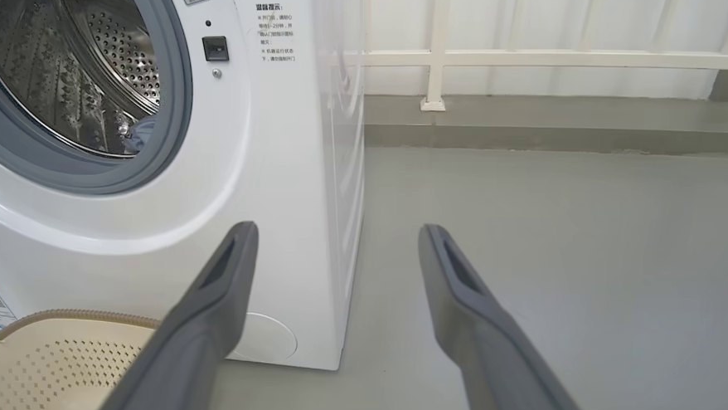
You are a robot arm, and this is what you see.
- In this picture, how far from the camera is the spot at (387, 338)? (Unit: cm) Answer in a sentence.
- Seen from the camera, the spot at (387, 338) lies at a depth of 64.6 cm.
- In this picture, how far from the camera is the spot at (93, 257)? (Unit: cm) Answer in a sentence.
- Seen from the camera, the spot at (93, 257) lies at a depth of 48.6 cm.
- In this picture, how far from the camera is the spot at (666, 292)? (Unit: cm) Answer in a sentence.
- Seen from the camera, the spot at (666, 292) lies at a depth of 71.5 cm.
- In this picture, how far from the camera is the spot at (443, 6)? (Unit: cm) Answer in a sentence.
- Seen from the camera, the spot at (443, 6) lies at a depth of 97.6 cm.
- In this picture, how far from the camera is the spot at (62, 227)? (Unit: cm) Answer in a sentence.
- Seen from the camera, the spot at (62, 227) lies at a depth of 48.3 cm.
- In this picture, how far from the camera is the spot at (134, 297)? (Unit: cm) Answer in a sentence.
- Seen from the camera, the spot at (134, 297) lies at a depth of 52.3 cm.
